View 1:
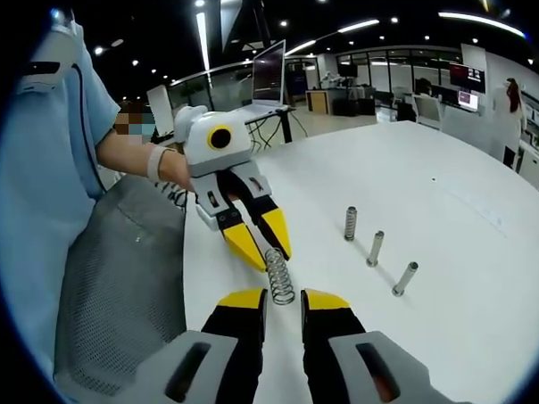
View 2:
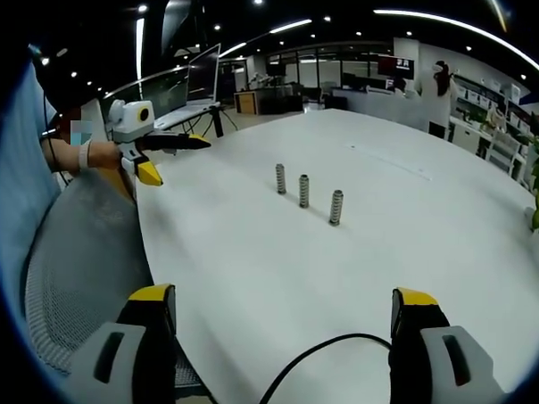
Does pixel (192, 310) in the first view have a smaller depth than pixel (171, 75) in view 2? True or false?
True.

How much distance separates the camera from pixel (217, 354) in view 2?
About 5 in.

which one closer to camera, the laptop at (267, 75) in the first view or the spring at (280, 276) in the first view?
The spring.

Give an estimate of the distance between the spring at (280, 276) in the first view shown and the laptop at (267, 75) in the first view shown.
About 28 in.

